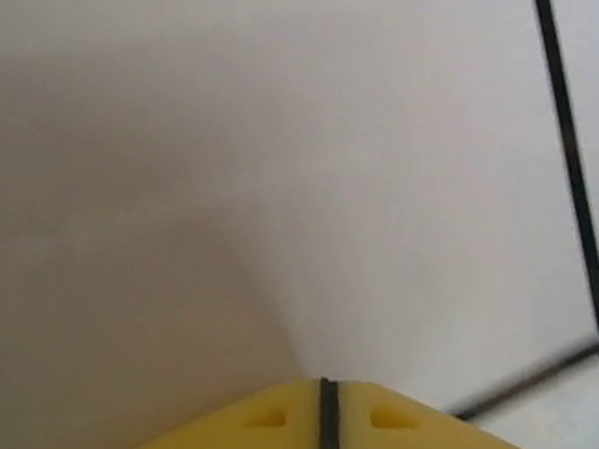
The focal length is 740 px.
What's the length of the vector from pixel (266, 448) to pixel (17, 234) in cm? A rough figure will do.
4
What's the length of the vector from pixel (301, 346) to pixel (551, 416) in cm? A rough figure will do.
5
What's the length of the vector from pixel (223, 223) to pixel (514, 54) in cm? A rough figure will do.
5
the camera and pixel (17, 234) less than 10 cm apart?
yes
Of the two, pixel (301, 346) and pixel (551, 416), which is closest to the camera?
pixel (301, 346)
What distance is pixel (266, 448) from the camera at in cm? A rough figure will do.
8
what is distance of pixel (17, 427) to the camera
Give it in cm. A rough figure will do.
9
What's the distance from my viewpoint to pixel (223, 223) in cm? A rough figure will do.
10
